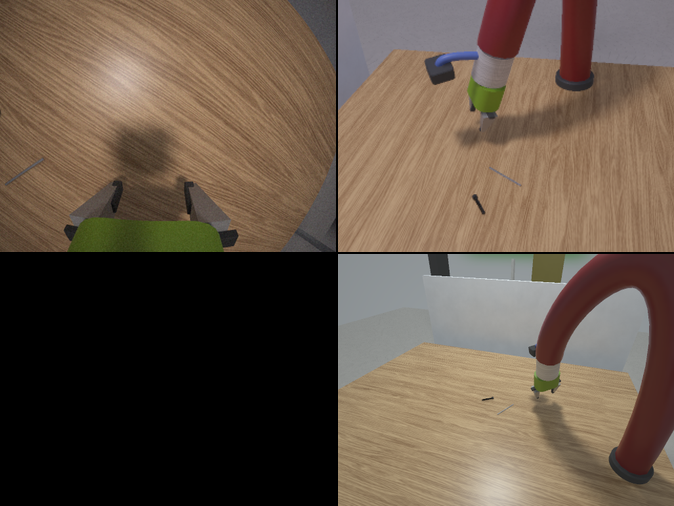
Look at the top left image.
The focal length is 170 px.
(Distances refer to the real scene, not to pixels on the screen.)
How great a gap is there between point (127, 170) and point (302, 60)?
283 millimetres

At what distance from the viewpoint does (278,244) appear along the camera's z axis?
22.5cm

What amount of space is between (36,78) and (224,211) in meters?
0.252

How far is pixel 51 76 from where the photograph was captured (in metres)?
0.132

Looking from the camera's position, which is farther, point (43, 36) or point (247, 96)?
point (247, 96)

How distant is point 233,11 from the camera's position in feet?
0.535

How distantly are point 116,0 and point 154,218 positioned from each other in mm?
229

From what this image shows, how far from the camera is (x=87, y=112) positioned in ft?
0.469

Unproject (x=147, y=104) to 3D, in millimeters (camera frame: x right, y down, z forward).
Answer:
(-18, -20, 154)

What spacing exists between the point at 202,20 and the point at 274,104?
0.130m

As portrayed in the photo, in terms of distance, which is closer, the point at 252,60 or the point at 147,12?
the point at 147,12

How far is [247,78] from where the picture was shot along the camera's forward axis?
0.173 m

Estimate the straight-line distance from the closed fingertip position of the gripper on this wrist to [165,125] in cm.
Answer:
5.7

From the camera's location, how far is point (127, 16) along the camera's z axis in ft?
0.463

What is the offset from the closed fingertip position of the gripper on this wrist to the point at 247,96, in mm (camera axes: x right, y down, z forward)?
(99, -80, 46)

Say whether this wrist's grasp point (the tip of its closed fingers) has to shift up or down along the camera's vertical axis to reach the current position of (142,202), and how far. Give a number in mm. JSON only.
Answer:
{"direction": "down", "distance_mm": 30}

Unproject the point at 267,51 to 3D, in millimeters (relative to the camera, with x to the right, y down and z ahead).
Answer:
(123, -92, 177)

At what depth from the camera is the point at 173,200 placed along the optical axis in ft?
0.552

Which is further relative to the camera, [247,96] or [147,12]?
[247,96]

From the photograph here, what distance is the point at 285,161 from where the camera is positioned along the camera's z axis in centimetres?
19.9

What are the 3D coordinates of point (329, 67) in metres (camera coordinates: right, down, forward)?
(0.312, -0.113, 0.215)

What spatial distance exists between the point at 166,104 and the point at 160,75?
2.7 centimetres

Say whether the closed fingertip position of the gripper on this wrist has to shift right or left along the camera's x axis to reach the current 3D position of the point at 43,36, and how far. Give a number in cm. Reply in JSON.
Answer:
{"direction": "left", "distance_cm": 11.3}

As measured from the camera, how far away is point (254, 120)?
18.0 cm

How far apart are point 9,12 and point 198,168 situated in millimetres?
286
